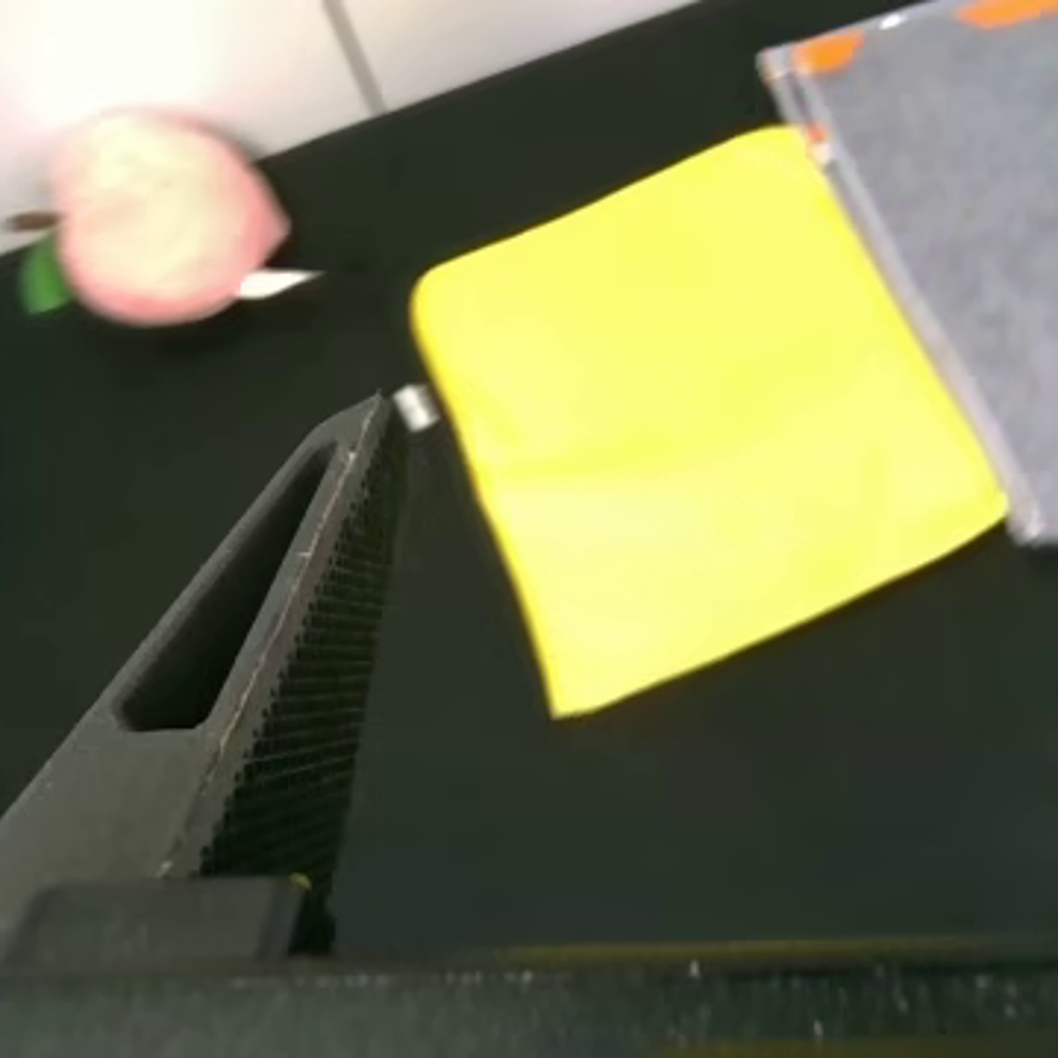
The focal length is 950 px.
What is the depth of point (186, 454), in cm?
49.6
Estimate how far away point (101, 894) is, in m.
0.068
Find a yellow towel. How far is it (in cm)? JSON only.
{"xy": [727, 459], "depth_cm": 48.5}
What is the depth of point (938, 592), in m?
0.465
